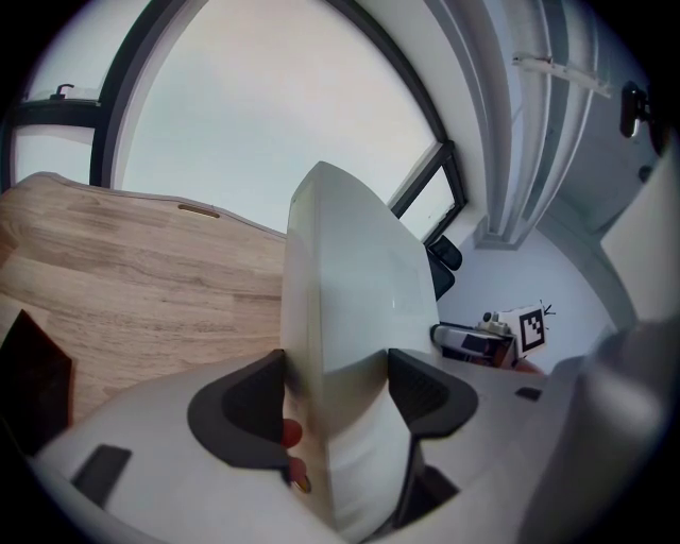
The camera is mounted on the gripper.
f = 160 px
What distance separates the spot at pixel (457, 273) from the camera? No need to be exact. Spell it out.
two hundred twenty-four centimetres
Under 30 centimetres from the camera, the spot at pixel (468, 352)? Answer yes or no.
yes
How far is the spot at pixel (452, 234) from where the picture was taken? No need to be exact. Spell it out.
one hundred sixty centimetres
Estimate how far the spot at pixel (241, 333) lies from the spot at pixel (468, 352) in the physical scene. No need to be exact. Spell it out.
thirty-two centimetres
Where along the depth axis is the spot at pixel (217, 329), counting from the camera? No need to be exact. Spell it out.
twenty centimetres
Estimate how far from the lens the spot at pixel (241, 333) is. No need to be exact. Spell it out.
twenty-two centimetres
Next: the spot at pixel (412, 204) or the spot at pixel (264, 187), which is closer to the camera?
the spot at pixel (264, 187)
